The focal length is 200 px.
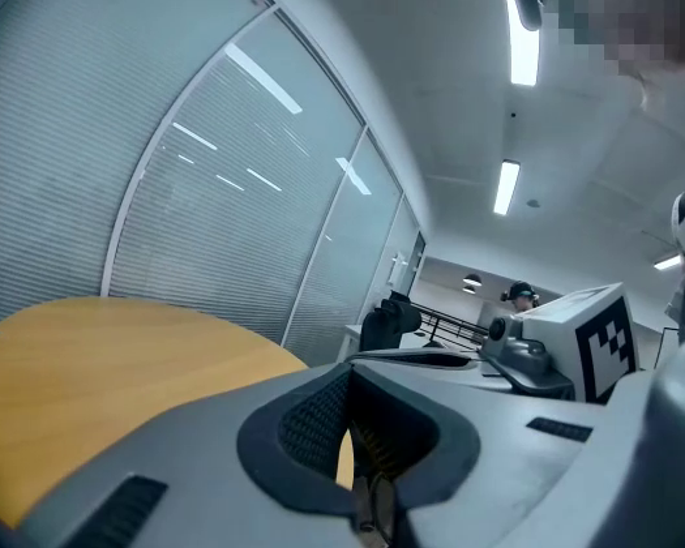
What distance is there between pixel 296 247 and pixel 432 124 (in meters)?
2.458

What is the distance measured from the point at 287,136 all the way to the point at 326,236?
73.5 cm

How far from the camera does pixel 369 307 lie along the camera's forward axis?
2454 mm

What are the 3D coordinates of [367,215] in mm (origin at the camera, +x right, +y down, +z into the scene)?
(233, -553, 1809)

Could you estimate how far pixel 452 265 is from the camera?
157.06 inches

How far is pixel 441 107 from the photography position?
1.761m

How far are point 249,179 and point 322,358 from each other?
1736 millimetres

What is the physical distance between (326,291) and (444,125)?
256.0 centimetres

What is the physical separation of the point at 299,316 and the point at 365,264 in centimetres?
92.0

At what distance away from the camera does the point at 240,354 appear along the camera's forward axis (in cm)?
64.5

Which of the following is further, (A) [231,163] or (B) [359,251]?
(B) [359,251]

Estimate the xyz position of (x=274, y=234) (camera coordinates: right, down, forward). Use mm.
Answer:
(-401, -233, 1120)

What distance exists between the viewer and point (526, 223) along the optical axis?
9.543ft

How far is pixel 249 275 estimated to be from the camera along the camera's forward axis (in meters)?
1.073

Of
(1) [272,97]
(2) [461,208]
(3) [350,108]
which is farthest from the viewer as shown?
(2) [461,208]

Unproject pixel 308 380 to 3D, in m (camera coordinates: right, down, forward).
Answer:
(-0.016, 0.050, 0.085)

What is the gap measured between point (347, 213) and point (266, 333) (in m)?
1.105

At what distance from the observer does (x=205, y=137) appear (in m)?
0.656

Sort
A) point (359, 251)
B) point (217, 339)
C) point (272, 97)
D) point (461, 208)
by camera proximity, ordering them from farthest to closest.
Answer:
point (461, 208), point (359, 251), point (272, 97), point (217, 339)

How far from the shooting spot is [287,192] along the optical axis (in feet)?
3.574

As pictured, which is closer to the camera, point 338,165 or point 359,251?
point 338,165

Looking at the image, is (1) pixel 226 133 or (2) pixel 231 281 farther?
(2) pixel 231 281

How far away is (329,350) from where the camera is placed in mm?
1997
